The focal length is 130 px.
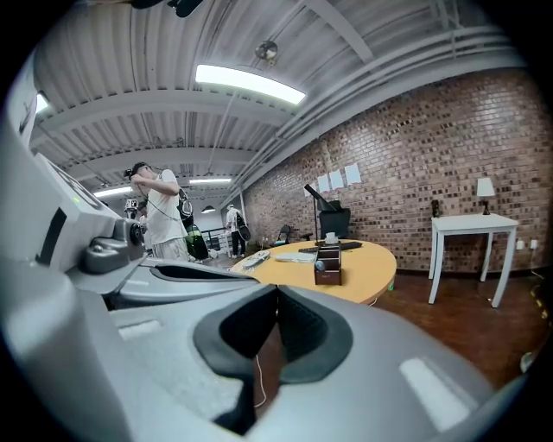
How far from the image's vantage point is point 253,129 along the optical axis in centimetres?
250.9

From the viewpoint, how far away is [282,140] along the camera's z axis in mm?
2421

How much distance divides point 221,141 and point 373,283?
3.531m

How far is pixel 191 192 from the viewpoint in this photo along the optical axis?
4654 millimetres

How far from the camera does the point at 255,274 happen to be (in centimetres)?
67.1

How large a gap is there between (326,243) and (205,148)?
337.0 centimetres

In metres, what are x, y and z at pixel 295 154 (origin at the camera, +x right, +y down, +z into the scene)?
(0.388, -1.420, 2.685)

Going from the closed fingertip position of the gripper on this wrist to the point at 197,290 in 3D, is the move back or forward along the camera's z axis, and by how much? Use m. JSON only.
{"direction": "back", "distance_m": 0.033}

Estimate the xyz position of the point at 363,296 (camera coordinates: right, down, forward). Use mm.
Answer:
(268, 247, 333)

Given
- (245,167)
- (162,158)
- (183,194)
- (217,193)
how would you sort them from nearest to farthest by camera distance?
(183,194) < (162,158) < (245,167) < (217,193)

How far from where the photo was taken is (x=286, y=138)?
2.399 meters

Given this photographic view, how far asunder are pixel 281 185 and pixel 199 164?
2.606 m

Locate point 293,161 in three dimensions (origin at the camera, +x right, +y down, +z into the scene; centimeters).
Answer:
(33.8, -127.4, 278.0)

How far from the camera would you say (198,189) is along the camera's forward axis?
4763mm

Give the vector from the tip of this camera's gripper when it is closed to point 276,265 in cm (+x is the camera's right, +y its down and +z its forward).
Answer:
(-0.7, 23.7, 67.0)

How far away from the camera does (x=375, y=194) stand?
5.183ft

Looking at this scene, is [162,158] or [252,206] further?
[252,206]

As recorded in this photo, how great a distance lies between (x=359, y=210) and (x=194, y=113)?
3.160 meters

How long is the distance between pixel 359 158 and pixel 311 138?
1.073 metres

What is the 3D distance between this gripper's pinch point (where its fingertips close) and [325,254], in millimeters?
503

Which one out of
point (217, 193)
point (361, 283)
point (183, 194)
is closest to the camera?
point (361, 283)

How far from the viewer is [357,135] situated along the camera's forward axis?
1.608 metres

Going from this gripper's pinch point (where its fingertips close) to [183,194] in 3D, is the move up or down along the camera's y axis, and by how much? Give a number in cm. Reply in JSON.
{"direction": "up", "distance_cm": 30.0}

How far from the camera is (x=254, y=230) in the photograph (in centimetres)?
490.1

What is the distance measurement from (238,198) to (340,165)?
440.2cm

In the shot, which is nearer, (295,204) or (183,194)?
(183,194)

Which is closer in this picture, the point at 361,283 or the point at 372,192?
the point at 361,283
